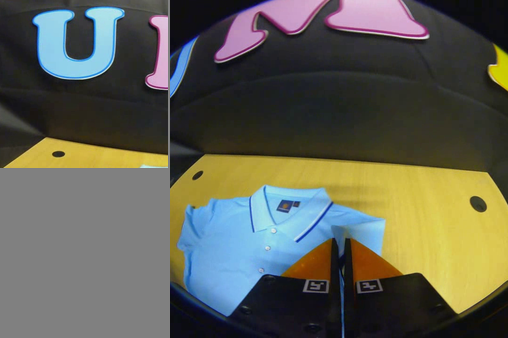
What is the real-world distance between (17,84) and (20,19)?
32.4 centimetres

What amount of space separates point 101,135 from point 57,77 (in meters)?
0.32

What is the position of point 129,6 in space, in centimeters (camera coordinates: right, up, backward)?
(15.0, 32.6, -51.7)

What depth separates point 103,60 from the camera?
562mm

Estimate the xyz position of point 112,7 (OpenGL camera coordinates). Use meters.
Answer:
(0.091, 0.323, -0.532)

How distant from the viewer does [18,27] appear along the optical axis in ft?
2.06

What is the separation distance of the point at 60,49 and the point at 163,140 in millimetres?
562

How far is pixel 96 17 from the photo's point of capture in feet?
1.80

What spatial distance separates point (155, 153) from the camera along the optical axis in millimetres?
594

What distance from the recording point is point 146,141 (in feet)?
1.93

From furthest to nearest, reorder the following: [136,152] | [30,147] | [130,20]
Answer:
[30,147] > [136,152] > [130,20]

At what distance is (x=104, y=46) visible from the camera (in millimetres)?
556

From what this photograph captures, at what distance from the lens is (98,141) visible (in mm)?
653

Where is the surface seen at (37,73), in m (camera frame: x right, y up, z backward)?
(-0.181, 0.053, -0.638)

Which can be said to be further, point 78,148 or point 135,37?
point 78,148

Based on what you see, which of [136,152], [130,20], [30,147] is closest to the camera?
[130,20]

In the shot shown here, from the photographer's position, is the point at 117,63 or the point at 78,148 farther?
the point at 78,148

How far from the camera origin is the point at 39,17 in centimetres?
59.9

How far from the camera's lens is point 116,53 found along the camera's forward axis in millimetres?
552

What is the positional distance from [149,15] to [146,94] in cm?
32.5

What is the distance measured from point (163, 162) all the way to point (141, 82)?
14.43 inches

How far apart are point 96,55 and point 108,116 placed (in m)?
0.26
